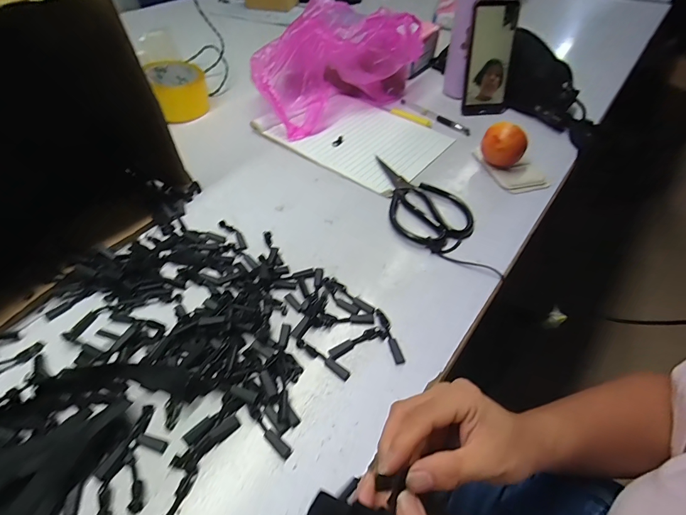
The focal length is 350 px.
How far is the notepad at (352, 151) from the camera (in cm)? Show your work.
Edges: (251, 122), (453, 142)
True size across the view: about 32.6 cm
Size in pixels = sqrt((453 - 251)^2 + (142 - 122)^2) = 203 px
Depth = focal length * true size / size in pixels = 350 * 32.6 / 203 = 56.2 cm
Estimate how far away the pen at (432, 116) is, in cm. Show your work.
Edges: (400, 100), (470, 133)
True size across the view: about 13.3 cm
Size in pixels = sqrt((470 - 400)^2 + (133 - 100)^2) = 77 px
Depth = focal length * true size / size in pixels = 350 * 13.3 / 77 = 60.5 cm
